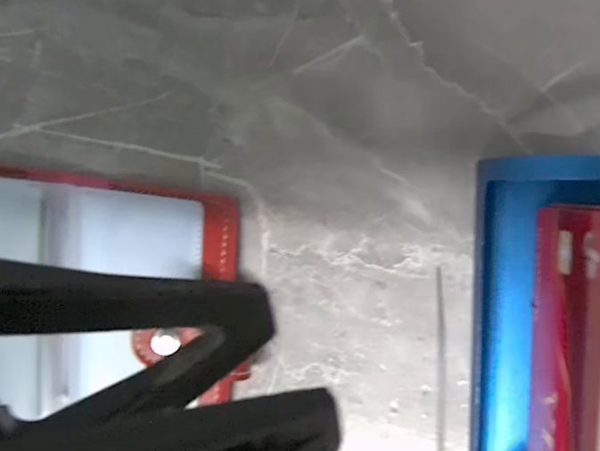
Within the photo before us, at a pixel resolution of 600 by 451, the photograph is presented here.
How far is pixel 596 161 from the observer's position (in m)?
0.17

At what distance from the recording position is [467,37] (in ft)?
0.64

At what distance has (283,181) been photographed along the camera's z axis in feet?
0.76

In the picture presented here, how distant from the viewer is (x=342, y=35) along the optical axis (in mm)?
217

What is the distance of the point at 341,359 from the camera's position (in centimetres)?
22.3

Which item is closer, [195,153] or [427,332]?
[427,332]

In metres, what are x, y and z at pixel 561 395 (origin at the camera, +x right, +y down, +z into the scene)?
(0.073, 0.044, 0.153)

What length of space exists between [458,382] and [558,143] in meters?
0.08

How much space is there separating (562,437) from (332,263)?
0.10 meters

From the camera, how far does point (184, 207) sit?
24.7cm

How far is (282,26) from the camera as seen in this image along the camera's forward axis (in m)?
0.23

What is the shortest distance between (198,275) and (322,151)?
0.221 ft

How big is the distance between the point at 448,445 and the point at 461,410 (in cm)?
1.3

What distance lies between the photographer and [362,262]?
21.8 centimetres

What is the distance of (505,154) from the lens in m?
0.19

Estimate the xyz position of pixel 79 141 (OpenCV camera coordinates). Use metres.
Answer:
(-0.085, -0.031, 0.272)

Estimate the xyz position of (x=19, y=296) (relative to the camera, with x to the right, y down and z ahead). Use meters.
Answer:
(-0.054, 0.014, 0.135)

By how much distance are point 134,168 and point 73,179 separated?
30 millimetres

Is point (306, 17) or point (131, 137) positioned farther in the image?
point (131, 137)

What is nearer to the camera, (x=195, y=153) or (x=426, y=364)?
(x=426, y=364)

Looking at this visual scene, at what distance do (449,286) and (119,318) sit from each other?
0.356 ft
